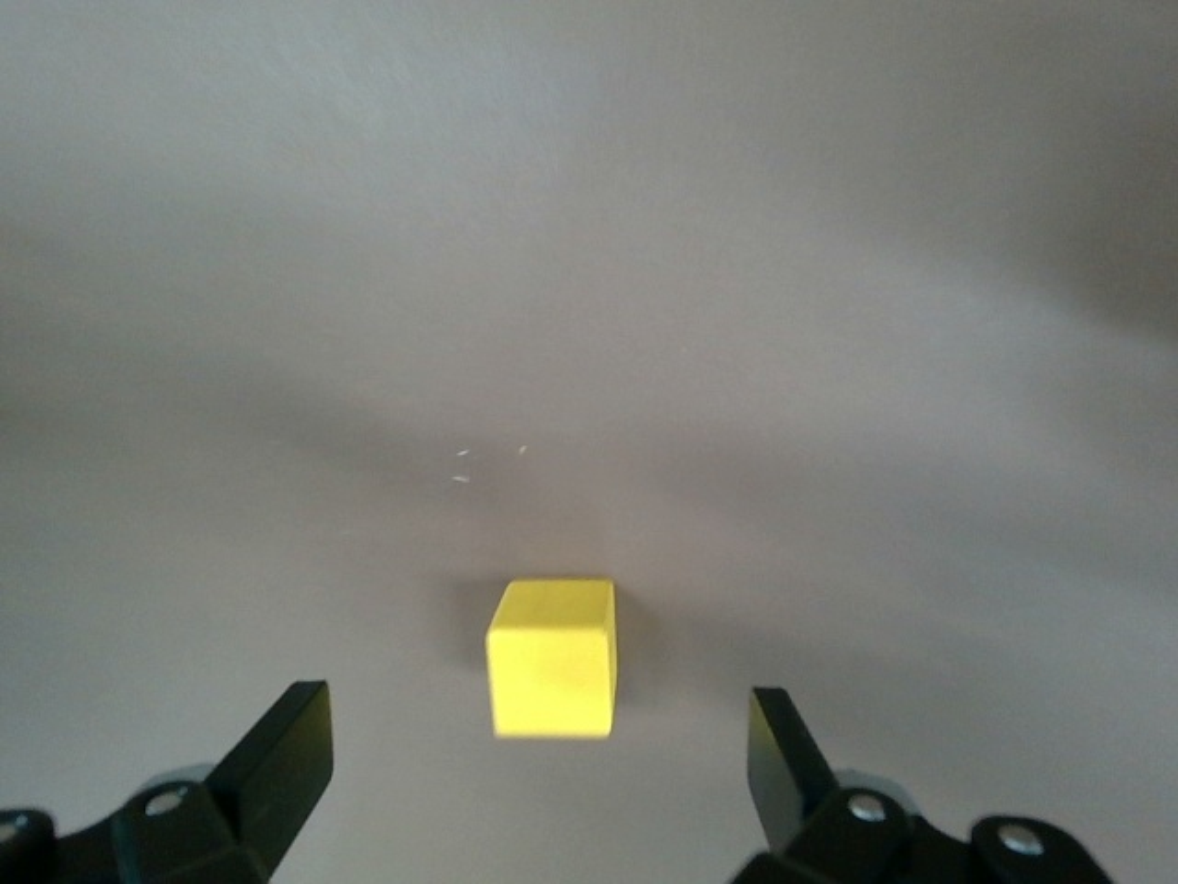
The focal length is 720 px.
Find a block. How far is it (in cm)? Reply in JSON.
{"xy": [549, 636], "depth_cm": 28.6}
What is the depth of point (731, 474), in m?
0.315
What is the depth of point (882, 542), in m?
0.318
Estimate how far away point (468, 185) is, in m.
0.293
